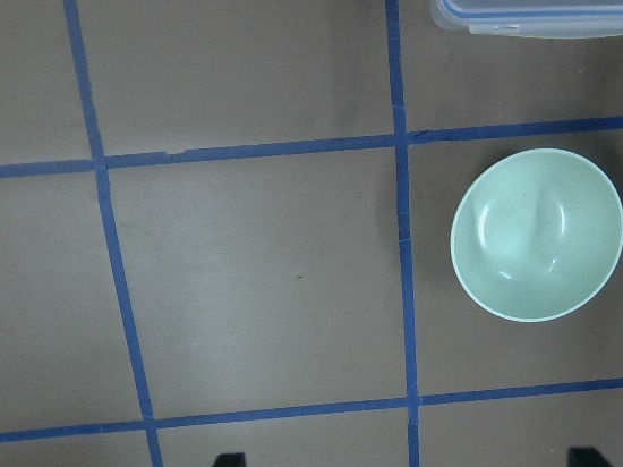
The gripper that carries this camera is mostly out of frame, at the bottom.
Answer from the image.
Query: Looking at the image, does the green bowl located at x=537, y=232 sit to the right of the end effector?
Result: Yes
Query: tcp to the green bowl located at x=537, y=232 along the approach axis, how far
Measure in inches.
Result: About 11.9 inches
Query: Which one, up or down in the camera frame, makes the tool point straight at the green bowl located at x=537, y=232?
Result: Up
